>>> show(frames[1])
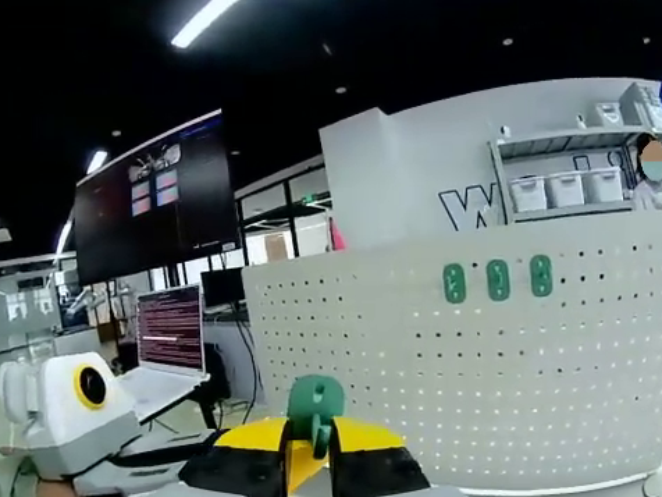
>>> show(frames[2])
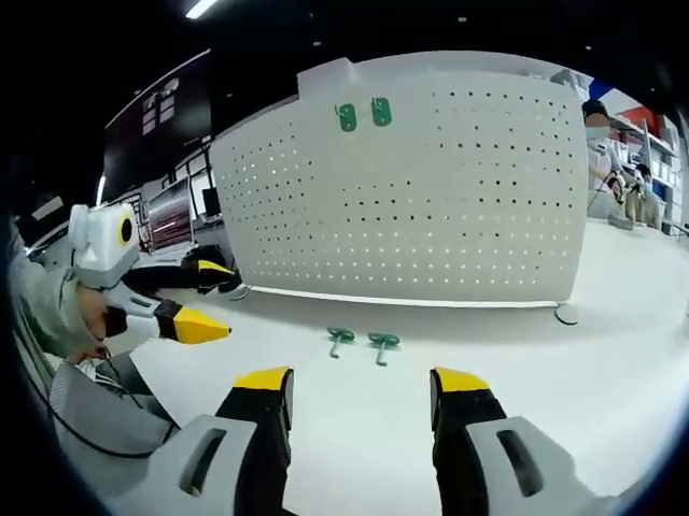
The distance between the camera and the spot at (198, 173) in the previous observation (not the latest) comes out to sixty-two centimetres.
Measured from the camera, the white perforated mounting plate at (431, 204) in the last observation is thirty-one centimetres away.
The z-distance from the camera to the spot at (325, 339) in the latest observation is thirty-three centimetres.
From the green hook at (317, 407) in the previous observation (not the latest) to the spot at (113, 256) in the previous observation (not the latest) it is eighty-two centimetres.
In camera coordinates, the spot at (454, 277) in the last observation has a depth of thirty-four centimetres.
